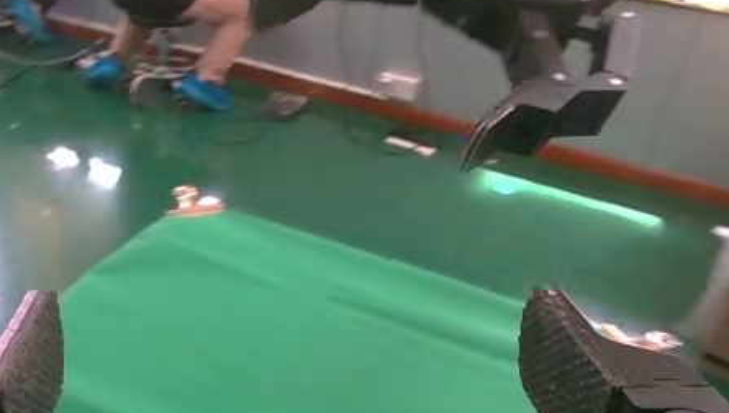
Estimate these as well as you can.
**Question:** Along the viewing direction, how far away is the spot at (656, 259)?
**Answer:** Roughly 2.76 meters

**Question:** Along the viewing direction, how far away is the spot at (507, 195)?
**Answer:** Roughly 3.07 meters

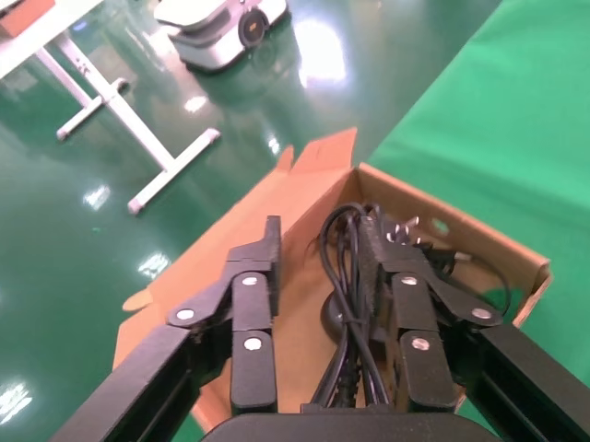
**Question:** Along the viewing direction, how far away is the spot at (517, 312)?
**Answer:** Roughly 0.30 meters

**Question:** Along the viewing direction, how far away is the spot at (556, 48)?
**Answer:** Roughly 0.44 meters

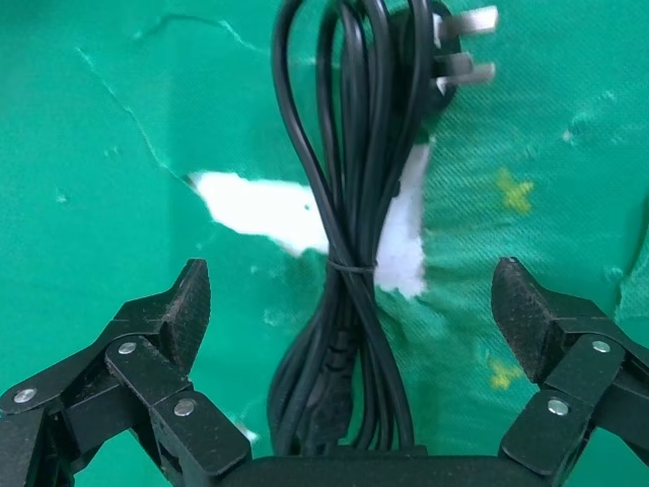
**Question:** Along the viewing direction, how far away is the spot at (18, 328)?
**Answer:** Roughly 0.26 meters

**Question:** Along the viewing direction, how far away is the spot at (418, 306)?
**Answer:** Roughly 0.19 meters

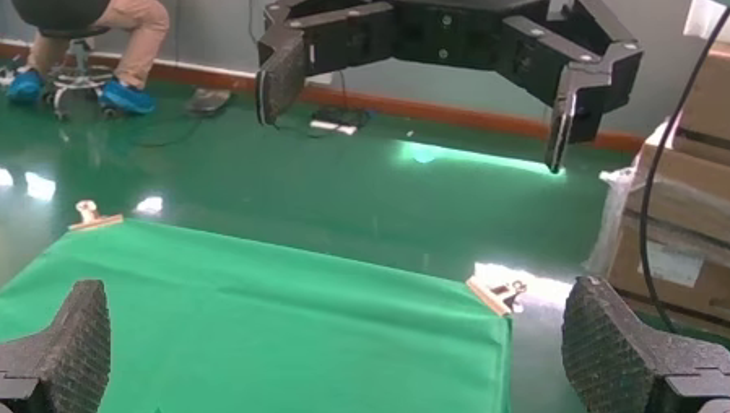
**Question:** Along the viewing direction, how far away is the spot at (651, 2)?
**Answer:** Roughly 2.95 meters

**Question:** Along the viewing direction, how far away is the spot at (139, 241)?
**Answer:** Roughly 0.91 meters

